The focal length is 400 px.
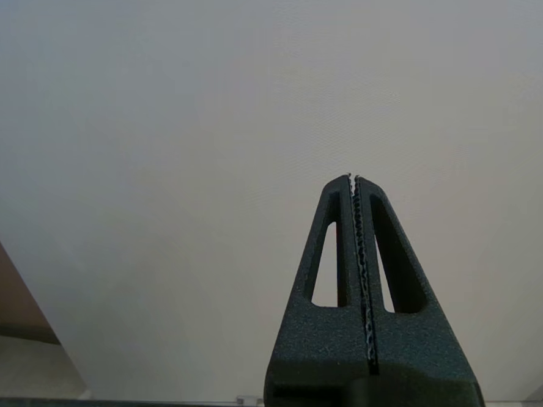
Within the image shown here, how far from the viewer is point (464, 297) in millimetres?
633

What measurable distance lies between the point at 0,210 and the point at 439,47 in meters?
0.718

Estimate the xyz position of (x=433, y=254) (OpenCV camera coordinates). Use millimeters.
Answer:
(253, 79, 587)

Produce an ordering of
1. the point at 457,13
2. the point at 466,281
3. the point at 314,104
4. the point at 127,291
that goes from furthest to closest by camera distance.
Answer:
1. the point at 127,291
2. the point at 466,281
3. the point at 314,104
4. the point at 457,13

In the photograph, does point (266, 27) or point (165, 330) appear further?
point (165, 330)

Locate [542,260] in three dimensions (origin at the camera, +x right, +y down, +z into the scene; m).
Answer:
(0.416, 0.088, 0.559)

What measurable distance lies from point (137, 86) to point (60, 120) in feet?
0.447

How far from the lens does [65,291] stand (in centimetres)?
80.5

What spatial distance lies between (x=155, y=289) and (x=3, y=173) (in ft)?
1.000

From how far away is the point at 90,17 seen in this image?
1.586 feet

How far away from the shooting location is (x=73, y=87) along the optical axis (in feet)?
1.779

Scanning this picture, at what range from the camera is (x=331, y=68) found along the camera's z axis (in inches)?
17.89

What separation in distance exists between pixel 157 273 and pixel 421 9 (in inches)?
23.13

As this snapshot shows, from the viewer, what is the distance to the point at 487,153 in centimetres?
47.6

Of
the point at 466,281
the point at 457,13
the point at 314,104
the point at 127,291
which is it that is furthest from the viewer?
the point at 127,291

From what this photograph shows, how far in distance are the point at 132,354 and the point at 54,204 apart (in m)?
0.398

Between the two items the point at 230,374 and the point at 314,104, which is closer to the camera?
the point at 314,104

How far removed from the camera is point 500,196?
1.667ft

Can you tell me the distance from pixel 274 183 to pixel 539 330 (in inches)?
21.64

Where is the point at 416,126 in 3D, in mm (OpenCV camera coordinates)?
(181, -96, 474)

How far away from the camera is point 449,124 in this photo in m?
0.464

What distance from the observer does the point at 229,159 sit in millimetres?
557
